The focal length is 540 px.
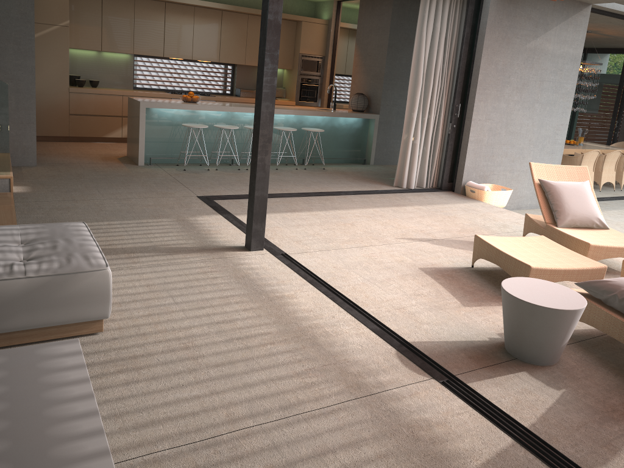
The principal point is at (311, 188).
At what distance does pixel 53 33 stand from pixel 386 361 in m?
7.90

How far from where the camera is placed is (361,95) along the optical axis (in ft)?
31.4

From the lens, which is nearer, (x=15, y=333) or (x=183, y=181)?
(x=15, y=333)

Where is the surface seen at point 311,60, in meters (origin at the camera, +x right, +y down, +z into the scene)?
(-0.02, -2.59, 10.88)

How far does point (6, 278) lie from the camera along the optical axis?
2635 mm

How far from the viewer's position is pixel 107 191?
6.06 meters

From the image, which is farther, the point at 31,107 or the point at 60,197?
the point at 31,107

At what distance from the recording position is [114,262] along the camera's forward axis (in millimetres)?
3998

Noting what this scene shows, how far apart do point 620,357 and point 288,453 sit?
90.6 inches

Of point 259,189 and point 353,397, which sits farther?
point 259,189

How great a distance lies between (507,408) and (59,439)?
6.67ft

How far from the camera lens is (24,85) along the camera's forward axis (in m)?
6.69

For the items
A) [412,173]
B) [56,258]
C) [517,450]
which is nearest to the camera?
[517,450]

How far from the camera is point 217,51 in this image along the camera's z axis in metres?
10.1

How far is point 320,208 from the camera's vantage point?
626 centimetres

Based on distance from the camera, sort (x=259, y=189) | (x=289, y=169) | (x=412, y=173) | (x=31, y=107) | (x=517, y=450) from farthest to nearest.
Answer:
(x=289, y=169), (x=412, y=173), (x=31, y=107), (x=259, y=189), (x=517, y=450)

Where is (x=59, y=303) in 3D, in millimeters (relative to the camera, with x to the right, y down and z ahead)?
(-1301, 592, 2774)

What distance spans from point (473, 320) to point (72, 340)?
2509 millimetres

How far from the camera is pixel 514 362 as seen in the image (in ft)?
10.3

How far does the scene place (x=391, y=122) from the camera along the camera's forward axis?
31.7 feet

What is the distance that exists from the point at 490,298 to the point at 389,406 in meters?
1.80

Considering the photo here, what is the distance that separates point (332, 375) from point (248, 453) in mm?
718

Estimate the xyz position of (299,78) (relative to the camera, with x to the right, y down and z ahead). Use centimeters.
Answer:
(-25, -222, 1083)
